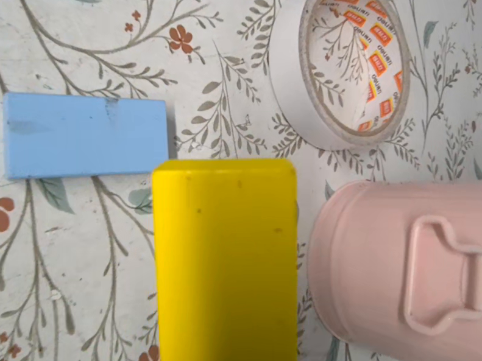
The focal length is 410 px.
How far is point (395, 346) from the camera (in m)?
0.195
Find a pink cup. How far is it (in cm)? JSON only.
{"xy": [432, 262], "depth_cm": 17.0}
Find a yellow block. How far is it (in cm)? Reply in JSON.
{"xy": [225, 206], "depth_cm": 8.5}
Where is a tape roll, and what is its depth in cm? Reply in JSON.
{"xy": [339, 56], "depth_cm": 25.7}
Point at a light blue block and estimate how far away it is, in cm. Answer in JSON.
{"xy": [66, 135], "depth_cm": 15.3}
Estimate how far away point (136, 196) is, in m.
0.181
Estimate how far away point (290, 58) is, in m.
0.210
